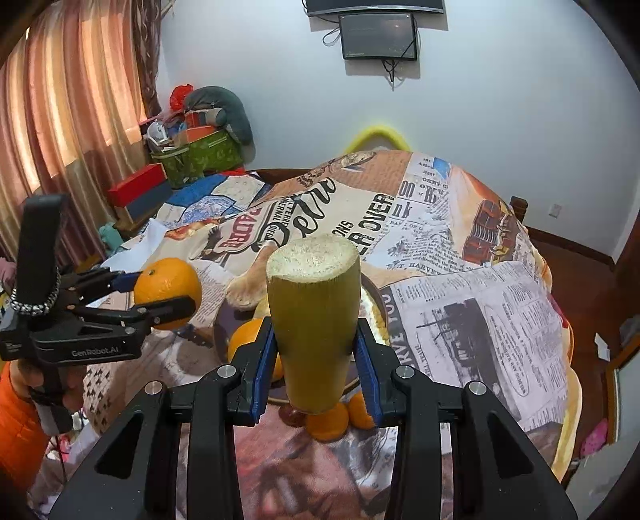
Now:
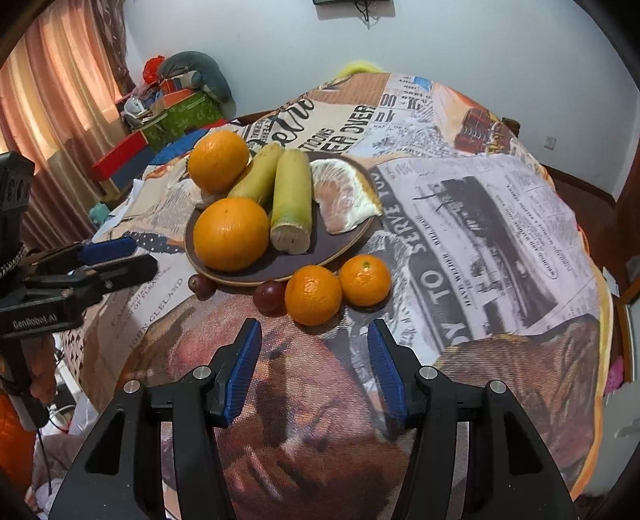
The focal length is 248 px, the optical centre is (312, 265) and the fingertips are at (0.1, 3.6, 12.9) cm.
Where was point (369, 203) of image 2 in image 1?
[380, 339]
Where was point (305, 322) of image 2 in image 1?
[319, 437]
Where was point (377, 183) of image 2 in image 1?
[387, 306]
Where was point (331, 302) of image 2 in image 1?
[340, 420]
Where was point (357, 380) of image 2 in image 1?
[352, 477]
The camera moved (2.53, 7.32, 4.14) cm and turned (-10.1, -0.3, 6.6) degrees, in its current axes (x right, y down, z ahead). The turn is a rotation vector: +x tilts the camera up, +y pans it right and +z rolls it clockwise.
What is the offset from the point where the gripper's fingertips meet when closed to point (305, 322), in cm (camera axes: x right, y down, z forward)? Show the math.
In image 1: (319, 437)
Lens distortion: too large to triangulate
Depth ≈ 14.6 cm
Right of the camera = (x - centre x) × depth / focal length = (305 - 312) × 14.6 / 248 = -0.4 cm
Down from the camera = (y - centre y) × depth / focal length = (322 - 265) × 14.6 / 248 = 3.4 cm
Offset = (right, down, depth) - fingertips = (-0.4, 3.4, 14.6) - (0.1, 3.6, 12.9) = (-0.5, -0.2, 1.7) cm
Between the fingers? no
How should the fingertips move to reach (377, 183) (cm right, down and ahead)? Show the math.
In image 1: (387, 306)
Lens distortion: too large to triangulate
Depth ≈ 24.2 cm
Right of the camera ≈ 6.7 cm
Down from the camera ≈ -8.6 cm
Offset = (right, down, depth) - fingertips = (6.7, -8.6, 24.2) - (0.1, 3.6, 12.9) = (6.6, -12.2, 11.3) cm
Between the fingers? no
